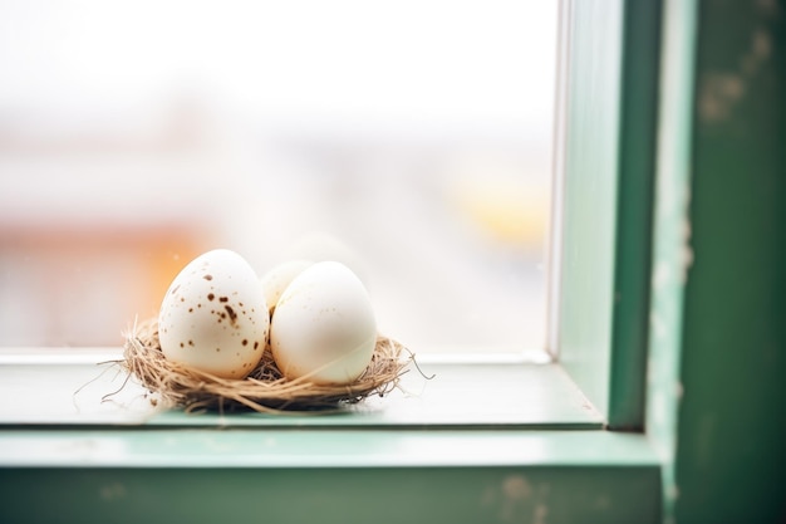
In the depth comparison of the egg near (215, 316) and the point at (353, 225), the closer one is the egg near (215, 316).
From where the picture was taken, the point at (254, 86) is about forty-three centimetres away.
In camera coordinates, the point at (160, 432) has a depth of thirty-five centimetres.
From the look of it, the point at (777, 422) is thirty-three centimetres from the camera.
